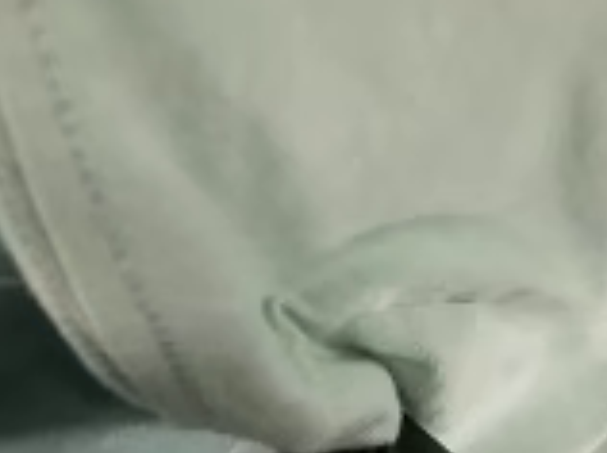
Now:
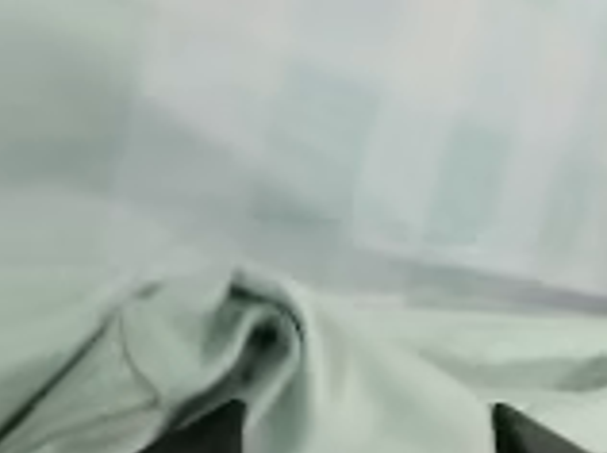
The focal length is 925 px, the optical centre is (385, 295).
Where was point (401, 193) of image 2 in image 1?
out of view
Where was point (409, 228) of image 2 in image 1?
out of view
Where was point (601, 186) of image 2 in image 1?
out of view
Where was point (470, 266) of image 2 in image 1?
out of view
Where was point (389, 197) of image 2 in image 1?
out of view
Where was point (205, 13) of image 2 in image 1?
out of view
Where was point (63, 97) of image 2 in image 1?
out of view
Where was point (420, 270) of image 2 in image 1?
out of view
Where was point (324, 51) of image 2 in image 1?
out of view
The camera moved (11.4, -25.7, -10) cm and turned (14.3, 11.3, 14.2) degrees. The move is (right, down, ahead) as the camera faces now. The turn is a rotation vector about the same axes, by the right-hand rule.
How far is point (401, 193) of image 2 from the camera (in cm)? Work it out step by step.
Same point in image 1: out of view, so can't triangulate
Depth by eye ~ 27.3 cm
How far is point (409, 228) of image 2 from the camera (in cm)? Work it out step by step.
Same point in image 1: out of view, so can't triangulate
Depth by eye ~ 28.2 cm
